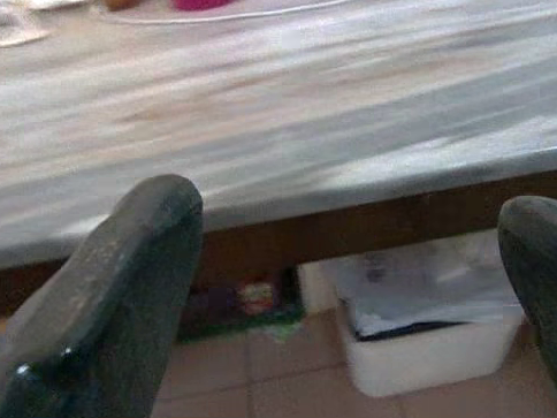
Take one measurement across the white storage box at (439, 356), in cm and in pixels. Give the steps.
Real size ≈ 28.8 cm
Edge pixels: (345, 351), (503, 360)
Size in pixels = √((503 - 345)² + (360 - 351)²) = 158 px
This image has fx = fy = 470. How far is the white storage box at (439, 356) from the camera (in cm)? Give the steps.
Distance from the camera = focal length · real size / size in pixels = 470 · 28.8 / 158 = 85.7 cm
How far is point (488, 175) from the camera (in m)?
0.250
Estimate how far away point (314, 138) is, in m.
0.273
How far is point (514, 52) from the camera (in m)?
0.344
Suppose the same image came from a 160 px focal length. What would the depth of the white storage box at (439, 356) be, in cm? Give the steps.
Distance from the camera = focal length · real size / size in pixels = 160 · 28.8 / 158 = 29.2 cm
